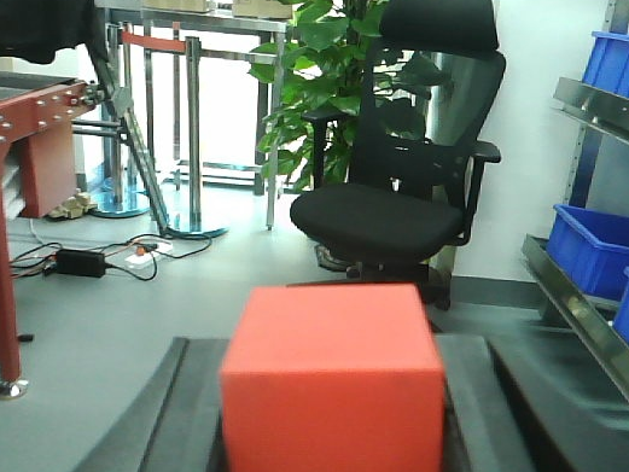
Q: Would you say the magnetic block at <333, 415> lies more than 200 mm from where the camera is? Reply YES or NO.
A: NO
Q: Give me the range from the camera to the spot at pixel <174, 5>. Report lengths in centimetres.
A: approx. 248.4 cm
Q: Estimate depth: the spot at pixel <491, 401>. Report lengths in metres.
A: approx. 0.085 m
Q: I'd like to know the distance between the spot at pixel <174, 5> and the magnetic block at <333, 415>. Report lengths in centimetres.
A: approx. 266.9 cm
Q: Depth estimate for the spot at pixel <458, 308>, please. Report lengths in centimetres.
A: approx. 226.6 cm
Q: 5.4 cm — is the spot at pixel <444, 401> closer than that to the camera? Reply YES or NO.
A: NO
